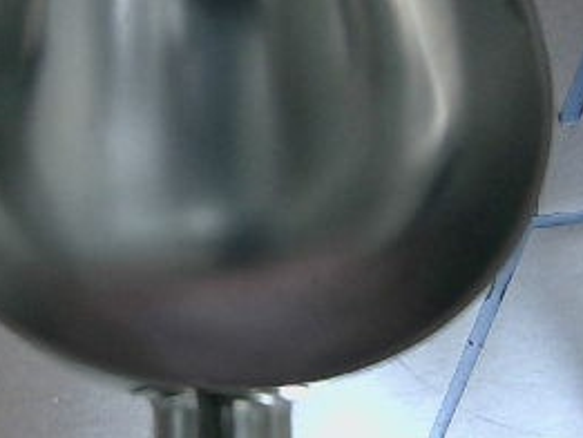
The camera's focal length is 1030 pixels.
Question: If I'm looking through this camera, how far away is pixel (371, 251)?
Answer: Close to 108 millimetres.

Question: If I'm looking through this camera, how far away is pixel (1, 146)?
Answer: Close to 102 millimetres.

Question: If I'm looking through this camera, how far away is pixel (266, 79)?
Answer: Close to 102 millimetres.

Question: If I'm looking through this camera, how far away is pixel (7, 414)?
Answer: Close to 586 millimetres.

